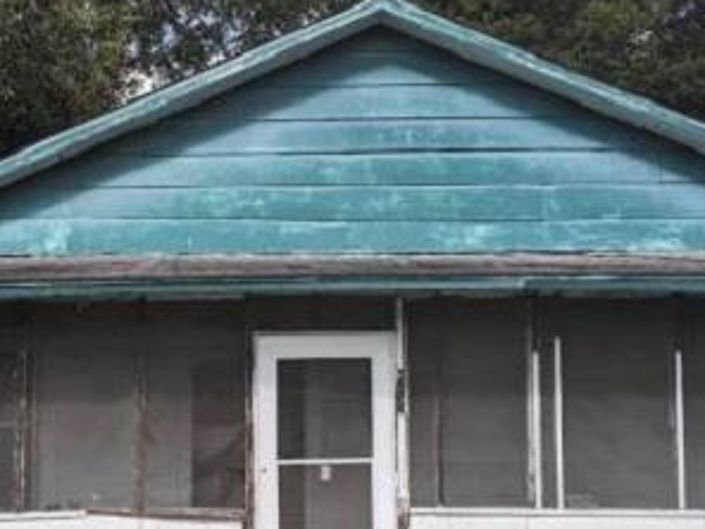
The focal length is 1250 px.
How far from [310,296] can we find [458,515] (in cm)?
176

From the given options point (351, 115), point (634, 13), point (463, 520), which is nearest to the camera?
point (463, 520)

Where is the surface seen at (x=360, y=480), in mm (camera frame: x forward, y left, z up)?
(8128, -54, -1414)

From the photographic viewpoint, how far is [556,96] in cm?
939

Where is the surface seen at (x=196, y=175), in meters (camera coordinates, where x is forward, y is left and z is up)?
(9.09, 1.14, 0.65)

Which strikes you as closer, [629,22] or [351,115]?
[351,115]

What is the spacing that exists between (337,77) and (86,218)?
2153 mm

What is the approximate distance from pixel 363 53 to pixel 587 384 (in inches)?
119

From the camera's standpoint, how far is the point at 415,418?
8.35 m

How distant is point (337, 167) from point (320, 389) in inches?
69.2

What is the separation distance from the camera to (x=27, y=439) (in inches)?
328

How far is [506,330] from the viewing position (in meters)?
8.55

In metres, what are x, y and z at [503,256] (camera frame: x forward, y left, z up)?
(8.61, -1.03, 0.05)

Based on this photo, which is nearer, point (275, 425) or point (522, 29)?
point (275, 425)

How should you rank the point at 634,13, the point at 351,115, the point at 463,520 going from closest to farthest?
the point at 463,520 < the point at 351,115 < the point at 634,13

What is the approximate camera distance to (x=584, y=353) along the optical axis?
857cm

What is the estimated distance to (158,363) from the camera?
8.49 metres

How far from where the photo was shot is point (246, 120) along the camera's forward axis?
9.30 meters

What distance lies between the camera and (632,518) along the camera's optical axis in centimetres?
779

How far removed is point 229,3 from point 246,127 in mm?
15417

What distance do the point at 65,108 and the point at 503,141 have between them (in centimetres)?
678

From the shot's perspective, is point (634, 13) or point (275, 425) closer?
point (275, 425)

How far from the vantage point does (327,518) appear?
26.5ft
